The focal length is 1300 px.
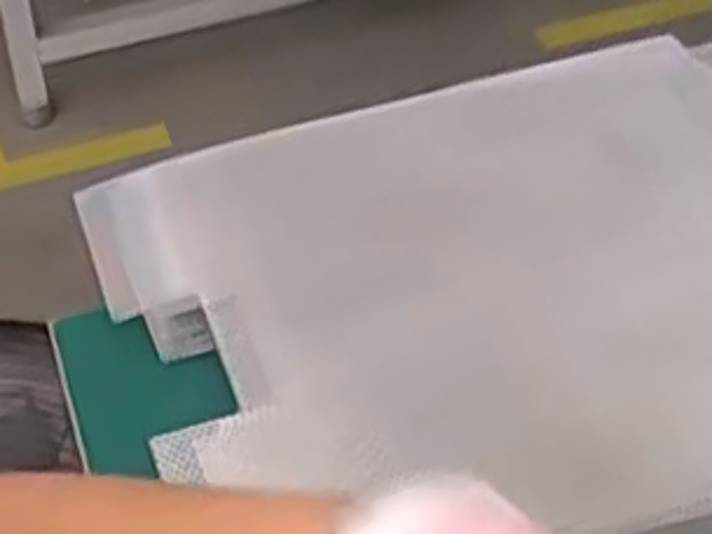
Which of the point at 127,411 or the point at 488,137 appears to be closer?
the point at 127,411

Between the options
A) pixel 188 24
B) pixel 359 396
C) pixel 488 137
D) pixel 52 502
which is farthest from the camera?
pixel 188 24

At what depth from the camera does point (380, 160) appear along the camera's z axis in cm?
70.1

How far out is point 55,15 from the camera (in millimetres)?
2078

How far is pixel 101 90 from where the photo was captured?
1.850 meters

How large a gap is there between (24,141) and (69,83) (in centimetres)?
12.7

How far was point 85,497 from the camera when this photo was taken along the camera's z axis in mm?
408

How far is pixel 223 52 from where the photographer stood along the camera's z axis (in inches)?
73.28

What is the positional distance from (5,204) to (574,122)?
4.149ft

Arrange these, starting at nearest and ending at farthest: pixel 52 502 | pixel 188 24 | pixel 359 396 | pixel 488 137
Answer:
pixel 52 502, pixel 359 396, pixel 488 137, pixel 188 24

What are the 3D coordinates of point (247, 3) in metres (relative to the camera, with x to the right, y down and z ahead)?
(-0.153, -0.370, 1.825)

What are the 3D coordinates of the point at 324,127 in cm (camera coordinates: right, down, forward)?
(-1.8, -7.6, 71.1)

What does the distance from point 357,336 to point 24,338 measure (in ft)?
1.591

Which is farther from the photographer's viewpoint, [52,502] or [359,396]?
[359,396]

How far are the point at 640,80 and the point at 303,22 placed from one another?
118.3cm

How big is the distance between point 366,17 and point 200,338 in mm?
1330

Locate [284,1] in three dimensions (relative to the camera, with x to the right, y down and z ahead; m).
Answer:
(-0.101, -0.374, 1.836)

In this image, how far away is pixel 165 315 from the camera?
63.4 cm

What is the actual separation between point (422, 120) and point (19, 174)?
3.976 feet

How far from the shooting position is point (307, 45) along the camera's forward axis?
6.232 feet

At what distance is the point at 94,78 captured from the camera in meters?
1.835

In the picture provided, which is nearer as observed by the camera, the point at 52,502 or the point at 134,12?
the point at 52,502

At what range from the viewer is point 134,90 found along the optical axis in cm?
186.1
